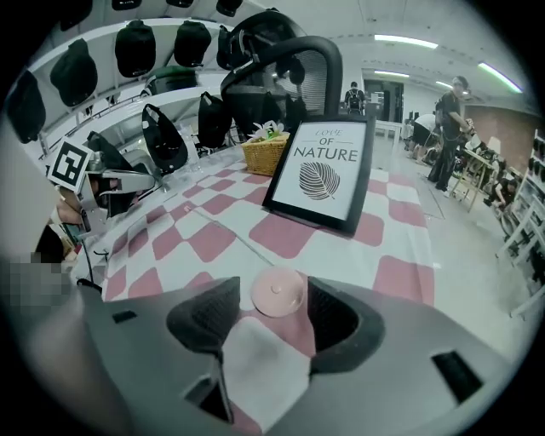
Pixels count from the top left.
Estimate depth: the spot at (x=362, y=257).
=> approx. 5.0 inches
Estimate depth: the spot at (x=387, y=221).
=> approx. 6.1 inches
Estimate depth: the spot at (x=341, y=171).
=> approx. 6.6 inches
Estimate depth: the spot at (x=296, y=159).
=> approx. 8.3 inches
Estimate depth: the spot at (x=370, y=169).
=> approx. 5.7 inches
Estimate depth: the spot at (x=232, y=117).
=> approx. 18.6 inches
